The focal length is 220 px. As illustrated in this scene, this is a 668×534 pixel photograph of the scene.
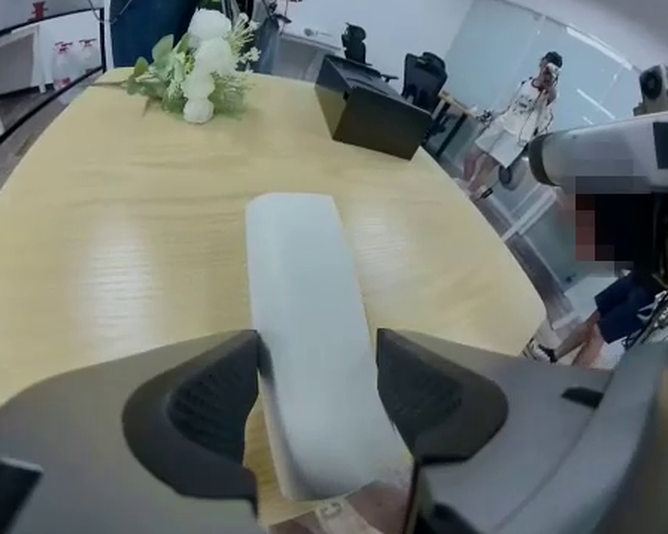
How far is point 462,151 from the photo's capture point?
2.723m

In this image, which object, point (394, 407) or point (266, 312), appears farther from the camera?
point (266, 312)

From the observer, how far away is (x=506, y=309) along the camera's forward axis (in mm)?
237

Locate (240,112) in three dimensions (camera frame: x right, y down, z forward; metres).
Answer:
(-0.133, -0.216, 0.257)

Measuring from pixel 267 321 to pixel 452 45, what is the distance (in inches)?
172.53

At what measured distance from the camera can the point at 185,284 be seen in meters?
0.132

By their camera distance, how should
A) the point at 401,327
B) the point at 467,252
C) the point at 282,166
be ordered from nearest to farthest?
the point at 401,327 < the point at 282,166 < the point at 467,252

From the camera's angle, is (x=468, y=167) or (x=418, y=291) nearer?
(x=418, y=291)

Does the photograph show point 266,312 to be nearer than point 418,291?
Yes

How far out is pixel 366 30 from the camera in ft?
6.238

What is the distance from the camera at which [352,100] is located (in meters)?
0.248

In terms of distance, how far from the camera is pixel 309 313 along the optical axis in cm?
11.4

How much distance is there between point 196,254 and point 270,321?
8.0 cm

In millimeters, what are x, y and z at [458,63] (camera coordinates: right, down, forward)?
(1950, -2912, 2304)

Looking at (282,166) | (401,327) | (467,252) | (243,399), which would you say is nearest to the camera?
(243,399)

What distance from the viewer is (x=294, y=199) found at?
0.428 ft

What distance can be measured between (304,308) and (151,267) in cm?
10.8

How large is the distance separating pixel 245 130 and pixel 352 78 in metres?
0.217

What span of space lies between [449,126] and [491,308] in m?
3.318

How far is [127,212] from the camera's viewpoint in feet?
0.441

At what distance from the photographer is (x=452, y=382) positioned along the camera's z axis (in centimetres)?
6.0

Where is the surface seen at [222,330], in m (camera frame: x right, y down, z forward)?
(-0.065, 0.040, 0.128)

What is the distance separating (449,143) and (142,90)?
11.914 feet
